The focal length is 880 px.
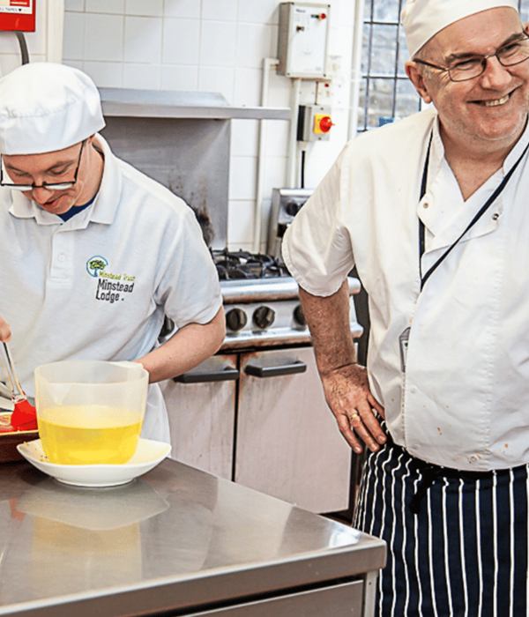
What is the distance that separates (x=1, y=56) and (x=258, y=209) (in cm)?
137

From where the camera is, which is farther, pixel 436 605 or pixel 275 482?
pixel 275 482

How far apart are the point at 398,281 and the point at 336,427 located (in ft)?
5.04

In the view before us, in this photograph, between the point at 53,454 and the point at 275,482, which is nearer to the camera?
the point at 53,454

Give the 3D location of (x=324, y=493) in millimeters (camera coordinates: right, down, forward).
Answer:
(212, 647, 3068)

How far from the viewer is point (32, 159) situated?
1.54 metres

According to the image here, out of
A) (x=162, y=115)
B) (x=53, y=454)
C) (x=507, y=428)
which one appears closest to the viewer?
(x=53, y=454)

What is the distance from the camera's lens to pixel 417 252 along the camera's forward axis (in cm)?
153

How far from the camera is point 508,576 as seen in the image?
1524mm

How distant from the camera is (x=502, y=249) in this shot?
1.46 m

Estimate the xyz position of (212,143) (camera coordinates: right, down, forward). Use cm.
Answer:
(-20, -62, 329)

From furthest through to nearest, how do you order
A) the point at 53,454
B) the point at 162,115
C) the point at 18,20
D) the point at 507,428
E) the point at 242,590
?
the point at 162,115 > the point at 18,20 > the point at 507,428 > the point at 53,454 > the point at 242,590

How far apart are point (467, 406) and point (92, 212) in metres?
0.78

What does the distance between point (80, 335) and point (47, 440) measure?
19.3 inches

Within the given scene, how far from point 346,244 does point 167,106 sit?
141 centimetres

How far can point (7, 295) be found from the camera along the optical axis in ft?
5.56

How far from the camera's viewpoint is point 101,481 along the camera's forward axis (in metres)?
1.21

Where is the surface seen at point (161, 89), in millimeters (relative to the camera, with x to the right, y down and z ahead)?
(-386, -823, 3291)

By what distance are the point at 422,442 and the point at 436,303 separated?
0.82 ft

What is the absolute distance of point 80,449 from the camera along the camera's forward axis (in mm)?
1196

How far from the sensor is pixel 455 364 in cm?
149

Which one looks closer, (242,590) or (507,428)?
(242,590)

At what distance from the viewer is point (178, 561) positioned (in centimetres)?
99
